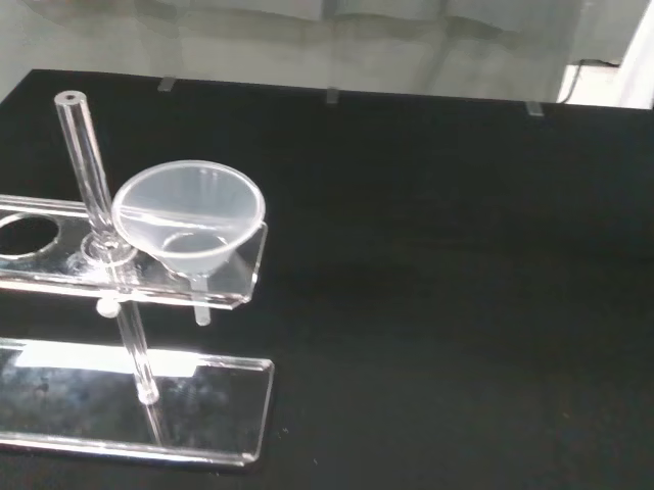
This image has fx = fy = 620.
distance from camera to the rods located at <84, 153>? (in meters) 0.371 m
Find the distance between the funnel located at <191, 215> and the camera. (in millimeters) 413 mm
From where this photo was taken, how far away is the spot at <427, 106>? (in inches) 35.7 in
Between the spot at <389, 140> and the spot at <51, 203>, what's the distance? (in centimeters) 49.1 cm
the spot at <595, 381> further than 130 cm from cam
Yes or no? no
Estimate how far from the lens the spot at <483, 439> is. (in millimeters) 508 mm
